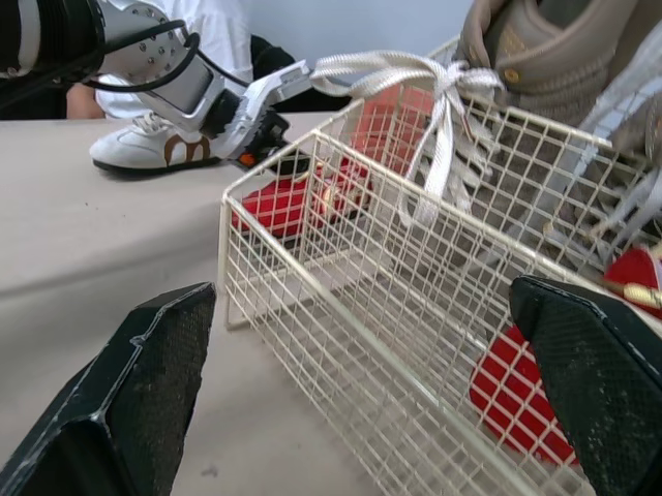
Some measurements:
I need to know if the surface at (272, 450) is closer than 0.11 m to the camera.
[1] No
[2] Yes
[1] No
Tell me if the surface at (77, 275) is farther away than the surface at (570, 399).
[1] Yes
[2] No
[1] Yes
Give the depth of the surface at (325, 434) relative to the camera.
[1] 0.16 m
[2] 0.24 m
[2] 0.24 m
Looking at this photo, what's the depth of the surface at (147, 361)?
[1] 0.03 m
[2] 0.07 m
[2] 0.07 m
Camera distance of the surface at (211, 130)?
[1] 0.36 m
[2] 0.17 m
[1] 0.36 m
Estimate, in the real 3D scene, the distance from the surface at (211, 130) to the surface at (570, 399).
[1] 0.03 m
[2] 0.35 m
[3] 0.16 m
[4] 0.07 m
[2] 0.35 m
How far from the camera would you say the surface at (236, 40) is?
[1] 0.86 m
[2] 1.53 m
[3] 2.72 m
[1] 0.86 m
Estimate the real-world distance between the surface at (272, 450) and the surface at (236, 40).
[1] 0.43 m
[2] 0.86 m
[2] 0.86 m
